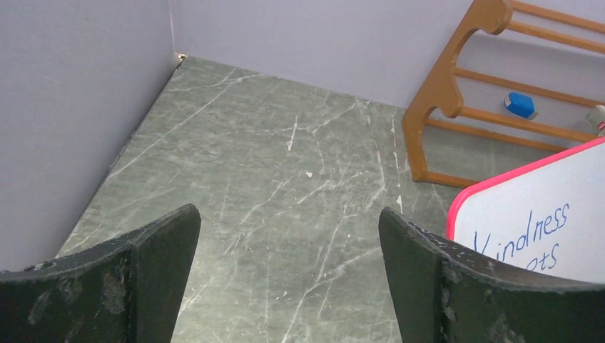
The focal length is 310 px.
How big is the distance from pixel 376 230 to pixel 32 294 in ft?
1.689

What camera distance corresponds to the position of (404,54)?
26.13 inches

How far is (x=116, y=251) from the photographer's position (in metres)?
0.085

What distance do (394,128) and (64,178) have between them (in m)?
0.624

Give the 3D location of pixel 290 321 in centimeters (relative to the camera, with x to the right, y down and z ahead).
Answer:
(-1.6, 20.1, 41.6)

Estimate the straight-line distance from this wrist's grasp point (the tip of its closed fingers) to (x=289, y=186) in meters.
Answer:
0.402

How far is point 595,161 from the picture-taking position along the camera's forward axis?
0.360m

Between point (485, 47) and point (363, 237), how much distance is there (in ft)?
1.508

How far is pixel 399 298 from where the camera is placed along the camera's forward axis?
0.380 feet

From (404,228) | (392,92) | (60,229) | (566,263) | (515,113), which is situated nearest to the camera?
(404,228)

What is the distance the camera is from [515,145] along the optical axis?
76.3 cm

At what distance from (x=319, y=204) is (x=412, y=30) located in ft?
1.328

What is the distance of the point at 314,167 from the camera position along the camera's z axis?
0.591m

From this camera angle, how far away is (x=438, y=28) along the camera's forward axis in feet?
2.012

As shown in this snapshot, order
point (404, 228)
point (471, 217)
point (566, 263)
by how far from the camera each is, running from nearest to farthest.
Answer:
point (404, 228) < point (471, 217) < point (566, 263)

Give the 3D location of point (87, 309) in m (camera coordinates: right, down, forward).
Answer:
(-0.049, 0.031, 0.070)

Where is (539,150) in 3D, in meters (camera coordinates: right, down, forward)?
(0.602, -0.058, 0.772)

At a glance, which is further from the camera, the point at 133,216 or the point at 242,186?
the point at 242,186

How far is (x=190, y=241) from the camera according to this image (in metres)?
0.135

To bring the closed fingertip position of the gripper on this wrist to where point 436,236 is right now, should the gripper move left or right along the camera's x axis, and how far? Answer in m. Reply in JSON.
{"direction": "right", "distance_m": 0.050}

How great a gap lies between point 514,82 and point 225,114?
60.6 centimetres

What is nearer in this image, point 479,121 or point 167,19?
point 167,19

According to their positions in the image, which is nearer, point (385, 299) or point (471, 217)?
point (471, 217)

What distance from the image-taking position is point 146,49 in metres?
0.586

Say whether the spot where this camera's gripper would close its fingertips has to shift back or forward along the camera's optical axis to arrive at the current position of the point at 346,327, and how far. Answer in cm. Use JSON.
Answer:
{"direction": "forward", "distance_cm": 27.7}

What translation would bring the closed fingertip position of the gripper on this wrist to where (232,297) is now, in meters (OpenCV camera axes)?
(-0.088, 0.152, 0.271)

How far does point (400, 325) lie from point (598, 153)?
40.4 cm
